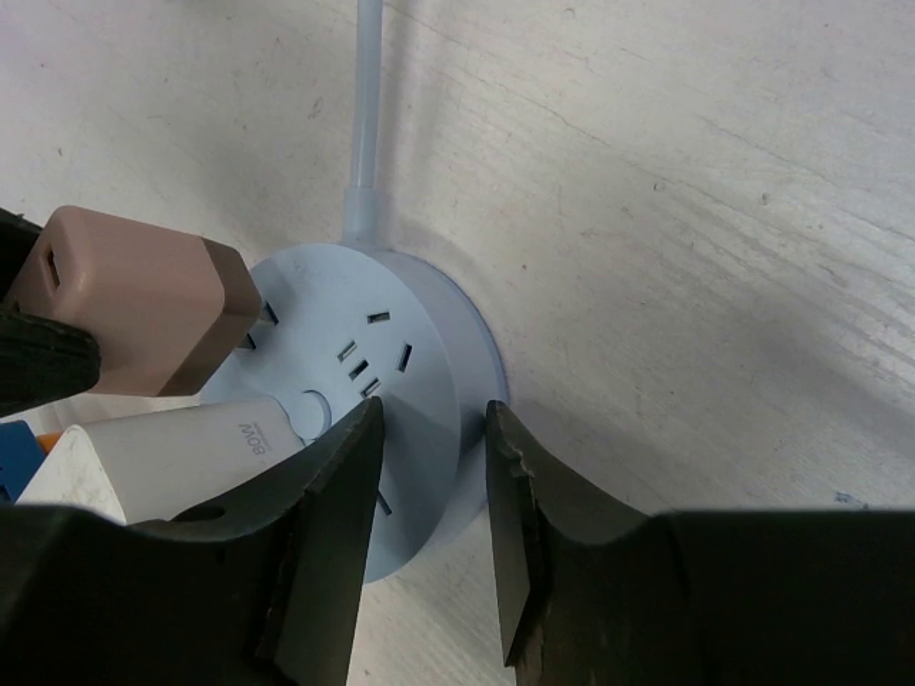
Input: I want to know the distance between the gripper fingertips and the brown-pink plug adapter.
Output: 7.0 cm
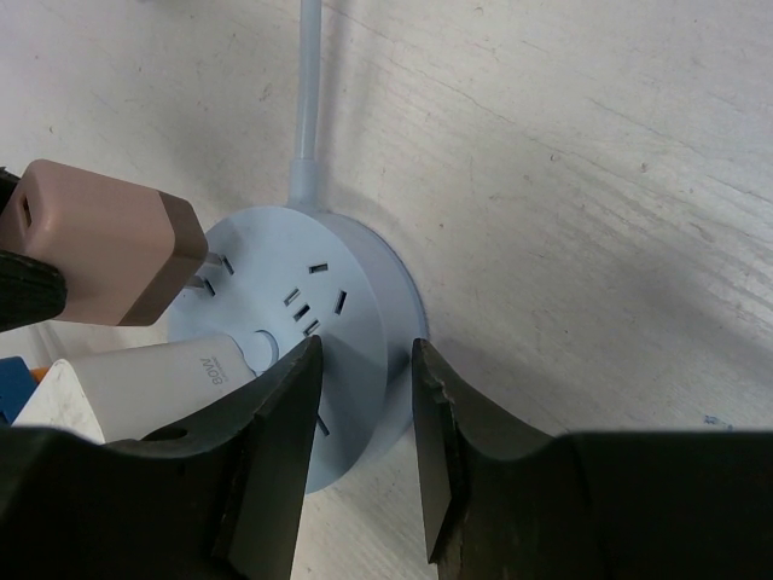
Input: I want to know the distance between the gripper fingertips and the brown-pink plug adapter.
Output: 7.4 cm
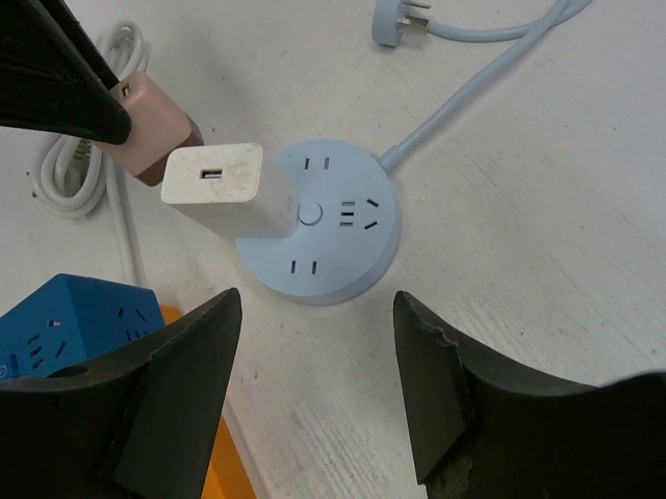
Input: I want to know the distance between the gripper fingertips and the white adapter near (227,187).
Output: 8.1 cm
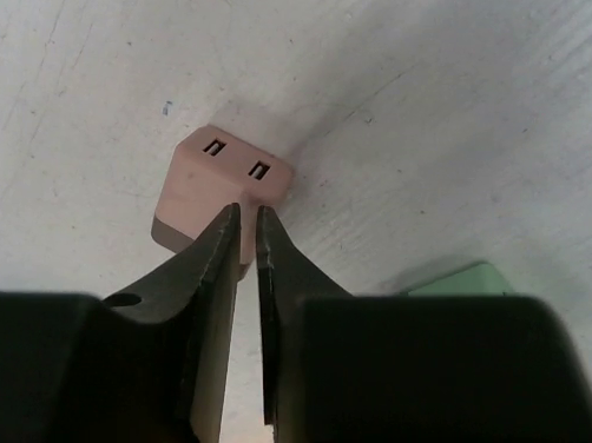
Input: I want to know the distance between the gripper fingertips and the brown-pink plug adapter.
Output: 2.0 cm
